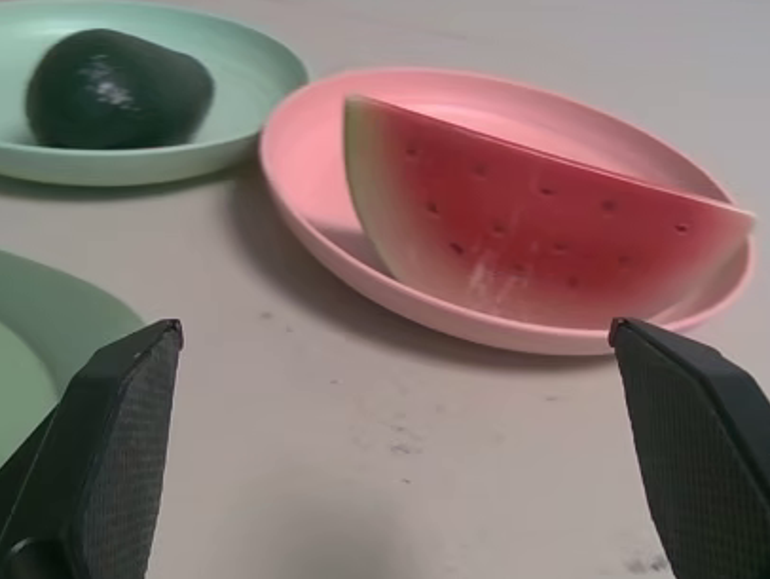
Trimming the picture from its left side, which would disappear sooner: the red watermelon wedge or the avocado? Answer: the avocado
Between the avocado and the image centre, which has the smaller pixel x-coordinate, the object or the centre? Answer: the object
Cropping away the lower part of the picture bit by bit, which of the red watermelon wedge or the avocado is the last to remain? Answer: the avocado
